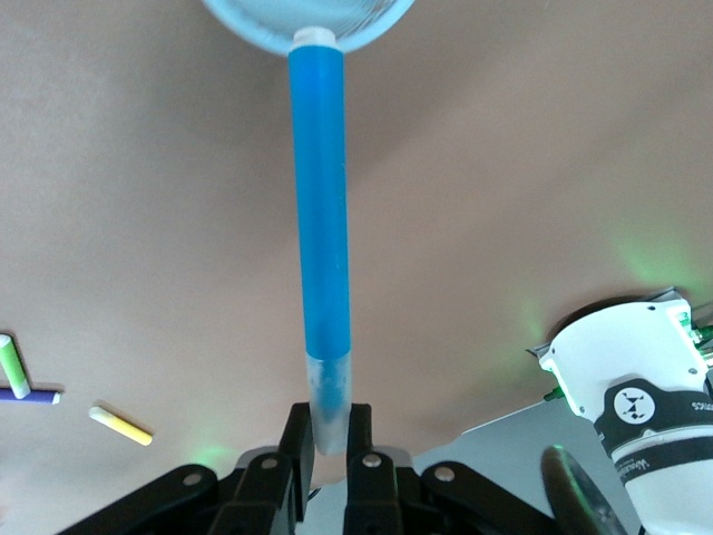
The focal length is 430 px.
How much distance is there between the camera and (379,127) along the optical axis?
11.99 inches

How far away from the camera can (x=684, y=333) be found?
0.488 metres

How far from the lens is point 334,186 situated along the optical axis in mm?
126

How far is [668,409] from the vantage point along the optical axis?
1.420 feet

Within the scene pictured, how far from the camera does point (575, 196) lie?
37.3 cm

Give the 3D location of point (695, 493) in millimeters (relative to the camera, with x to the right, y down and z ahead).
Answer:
(308, 205, 392)

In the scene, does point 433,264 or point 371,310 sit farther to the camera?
point 371,310

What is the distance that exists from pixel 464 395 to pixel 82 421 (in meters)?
0.577

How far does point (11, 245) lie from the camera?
0.357 m

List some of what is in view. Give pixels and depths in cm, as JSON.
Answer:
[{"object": "pale blue cup", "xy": [240, 28], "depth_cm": 16.0}, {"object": "blue marker", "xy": [322, 235], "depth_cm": 12.9}]

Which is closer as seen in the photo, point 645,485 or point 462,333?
point 645,485

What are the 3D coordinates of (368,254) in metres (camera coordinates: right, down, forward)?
(0.008, -0.014, 0.406)

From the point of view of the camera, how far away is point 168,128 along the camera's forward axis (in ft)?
0.951

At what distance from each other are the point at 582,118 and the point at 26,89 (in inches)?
14.59

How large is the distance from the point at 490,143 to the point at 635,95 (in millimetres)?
103

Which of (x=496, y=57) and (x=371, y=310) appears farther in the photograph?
(x=371, y=310)

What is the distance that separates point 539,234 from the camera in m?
0.407

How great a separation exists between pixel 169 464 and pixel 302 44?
0.880 m
